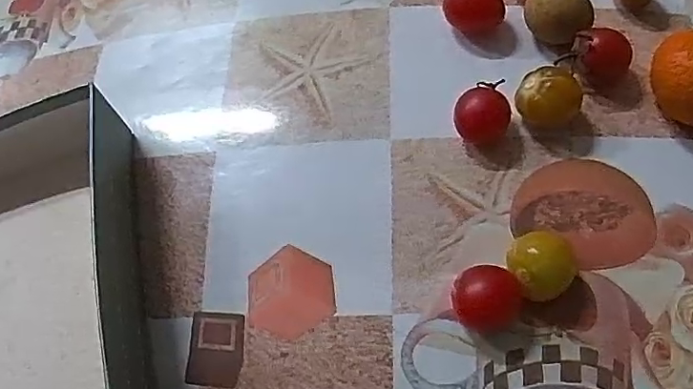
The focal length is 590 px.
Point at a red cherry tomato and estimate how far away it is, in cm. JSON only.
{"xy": [486, 291], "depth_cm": 17.4}
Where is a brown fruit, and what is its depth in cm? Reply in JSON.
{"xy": [560, 11], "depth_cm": 19.7}
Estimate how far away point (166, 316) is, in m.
0.195
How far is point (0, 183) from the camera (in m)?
0.211
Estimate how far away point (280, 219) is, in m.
0.202
